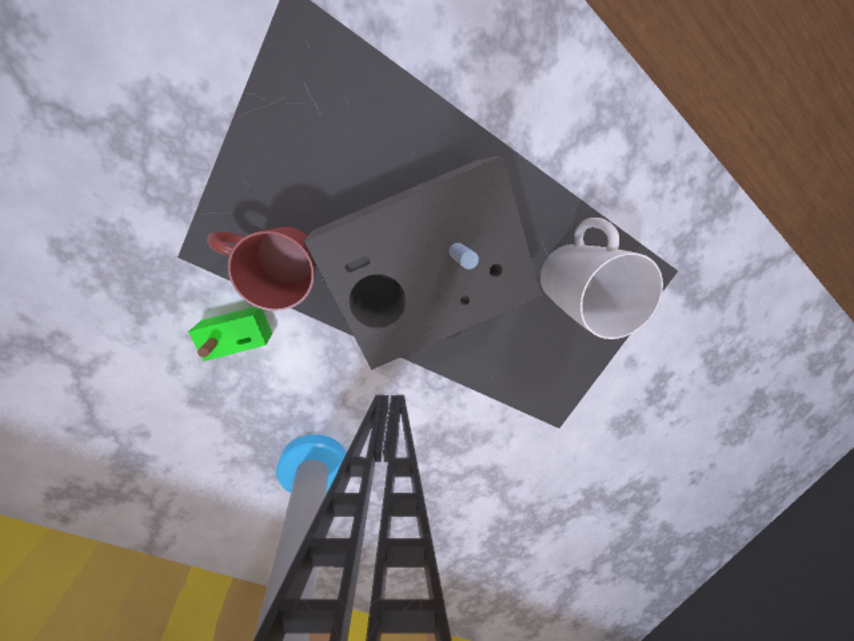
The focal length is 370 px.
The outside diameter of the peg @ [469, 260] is 0.6 inches.
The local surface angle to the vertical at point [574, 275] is 3 deg.
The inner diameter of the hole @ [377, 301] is 2.1 inches.
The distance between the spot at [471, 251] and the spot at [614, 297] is 8.8 inches.
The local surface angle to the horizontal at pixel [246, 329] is 0 deg.
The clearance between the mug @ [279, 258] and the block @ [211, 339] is 1.3 inches.
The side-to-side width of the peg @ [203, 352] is 0.4 inches.
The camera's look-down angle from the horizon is 67 deg.
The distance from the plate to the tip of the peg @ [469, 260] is 1.7 inches.
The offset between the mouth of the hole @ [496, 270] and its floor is 0.9 inches.
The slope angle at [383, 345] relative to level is 0 deg.
